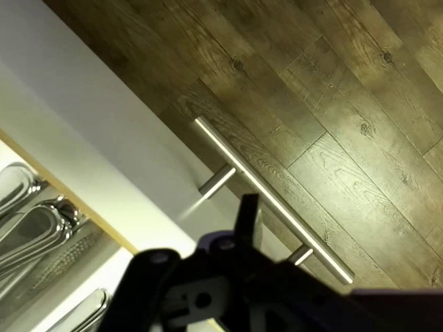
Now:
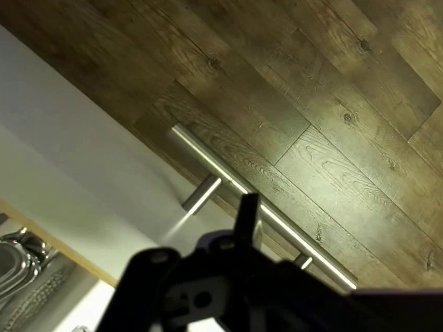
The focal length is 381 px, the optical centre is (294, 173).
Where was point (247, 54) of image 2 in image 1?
[270, 58]
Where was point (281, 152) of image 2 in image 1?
[295, 156]
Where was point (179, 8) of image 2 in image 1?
[209, 9]
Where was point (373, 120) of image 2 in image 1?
[390, 132]
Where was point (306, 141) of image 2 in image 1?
[320, 148]
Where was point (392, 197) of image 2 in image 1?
[402, 210]
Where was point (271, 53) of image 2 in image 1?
[293, 58]
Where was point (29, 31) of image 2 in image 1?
[68, 23]
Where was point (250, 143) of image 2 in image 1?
[265, 145]
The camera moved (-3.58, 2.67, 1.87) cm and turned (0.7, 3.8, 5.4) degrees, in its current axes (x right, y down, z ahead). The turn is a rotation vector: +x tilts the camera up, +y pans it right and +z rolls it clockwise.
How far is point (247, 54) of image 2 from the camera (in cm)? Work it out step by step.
Same point in image 1: (270, 58)
Lens distortion: small
With the camera's turn undone = (270, 58) rotated by (-0.7, -3.8, -5.4) degrees = (234, 66)
Parallax in x = 234 - 247 = -13 px
Pixels from centre = 234 - 294 = -60 px
Depth = (focal length × move right - pixels from centre × move ahead) / parallax = (381 × (-3.58) - (-60) × 1.87) / (-13) = (-1363.98 - (-112.2)) / (-13) = -1251.78 / (-13) = 96.3 cm
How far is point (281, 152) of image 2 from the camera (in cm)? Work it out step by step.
Same point in image 1: (295, 156)
Lens distortion: small
With the camera's turn undone = (295, 156) rotated by (-0.7, -3.8, -5.4) degrees = (268, 162)
Parallax in x = 268 - 281 = -13 px
Pixels from centre = 268 - 294 = -26 px
Depth = (focal length × move right - pixels from centre × move ahead) / parallax = (381 × (-3.58) - (-26) × 1.87) / (-13) = (-1363.98 - (-48.62)) / (-13) = -1315.36 / (-13) = 101.2 cm
